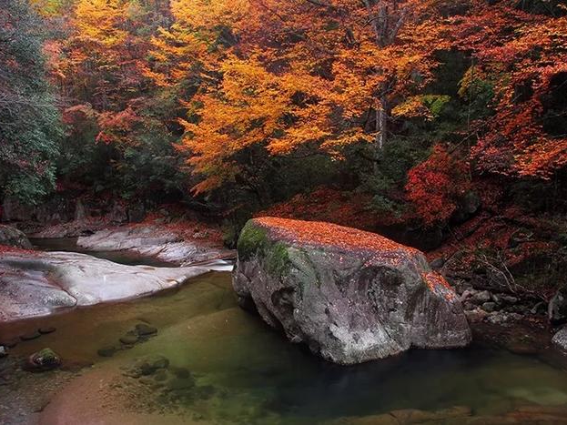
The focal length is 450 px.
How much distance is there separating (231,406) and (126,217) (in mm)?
22134

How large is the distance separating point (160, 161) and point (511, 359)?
18.5 m

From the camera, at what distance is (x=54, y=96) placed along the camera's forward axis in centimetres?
1632

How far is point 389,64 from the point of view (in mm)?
12940

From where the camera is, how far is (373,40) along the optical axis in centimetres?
1549

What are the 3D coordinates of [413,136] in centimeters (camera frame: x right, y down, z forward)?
(450, -264, 1547)

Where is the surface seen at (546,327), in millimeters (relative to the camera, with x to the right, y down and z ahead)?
(5409, 2358, 9134)

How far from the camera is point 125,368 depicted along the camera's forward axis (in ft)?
26.0

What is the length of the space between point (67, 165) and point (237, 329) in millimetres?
20577

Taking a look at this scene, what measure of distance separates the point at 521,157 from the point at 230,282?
28.7 feet

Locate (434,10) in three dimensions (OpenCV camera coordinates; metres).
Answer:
(5.32, -7.11, 15.72)

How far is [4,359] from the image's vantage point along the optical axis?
26.9 feet

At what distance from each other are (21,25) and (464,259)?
13838mm

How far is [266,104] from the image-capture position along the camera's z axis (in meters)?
13.9

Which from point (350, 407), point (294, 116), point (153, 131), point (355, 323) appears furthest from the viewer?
point (153, 131)

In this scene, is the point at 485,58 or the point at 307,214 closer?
the point at 485,58

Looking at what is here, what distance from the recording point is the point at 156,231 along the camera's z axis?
23.5 metres

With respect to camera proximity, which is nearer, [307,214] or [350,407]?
[350,407]

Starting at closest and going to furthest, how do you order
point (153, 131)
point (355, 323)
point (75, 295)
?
point (355, 323), point (75, 295), point (153, 131)

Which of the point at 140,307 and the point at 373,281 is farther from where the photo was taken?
the point at 140,307

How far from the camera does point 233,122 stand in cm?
1449

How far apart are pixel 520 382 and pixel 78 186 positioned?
2710 centimetres

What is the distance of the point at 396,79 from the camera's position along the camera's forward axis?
14854mm
